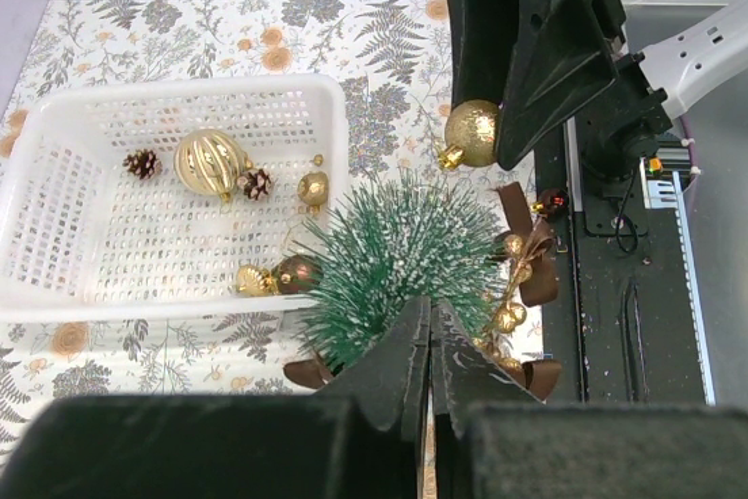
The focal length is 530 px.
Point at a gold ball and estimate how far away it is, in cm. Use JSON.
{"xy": [470, 126], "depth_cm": 28.8}
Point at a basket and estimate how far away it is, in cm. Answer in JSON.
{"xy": [100, 244], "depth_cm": 62.2}
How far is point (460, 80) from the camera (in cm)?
30.4
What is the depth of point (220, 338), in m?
0.58
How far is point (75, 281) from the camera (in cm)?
60.3
